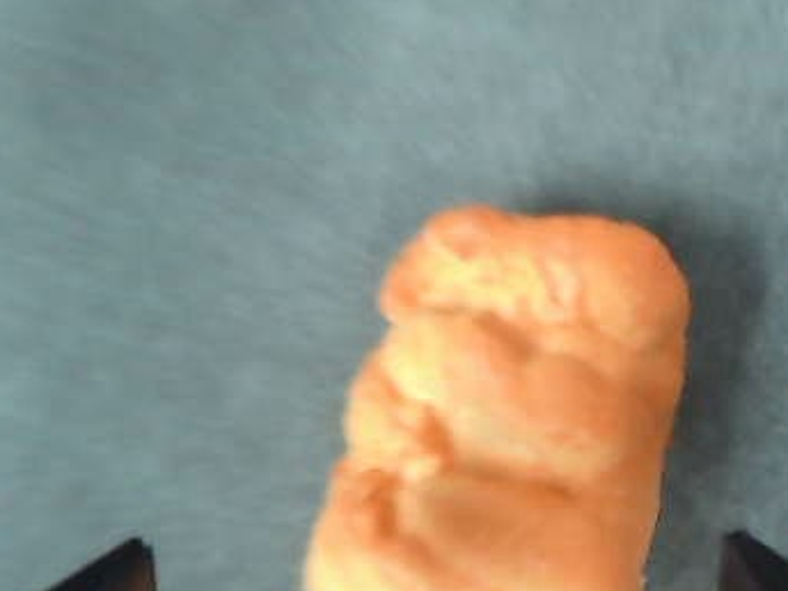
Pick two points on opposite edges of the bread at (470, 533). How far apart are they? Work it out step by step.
Actual size ≈ 5.3 cm
Opposite edges: (327, 499), (643, 575)
Apparent size = √((643 - 327)² + (575 - 499)²) = 325 px
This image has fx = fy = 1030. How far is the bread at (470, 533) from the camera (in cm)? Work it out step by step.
Distance from the camera = focal length · actual size / apparent size = 1030 · 5.3 / 325 = 16.8 cm
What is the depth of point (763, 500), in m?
0.190
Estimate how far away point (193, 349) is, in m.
0.230
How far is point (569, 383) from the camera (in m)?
0.167
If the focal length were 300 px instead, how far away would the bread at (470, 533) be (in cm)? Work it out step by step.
Distance from the camera = focal length · actual size / apparent size = 300 · 5.3 / 325 = 4.9 cm
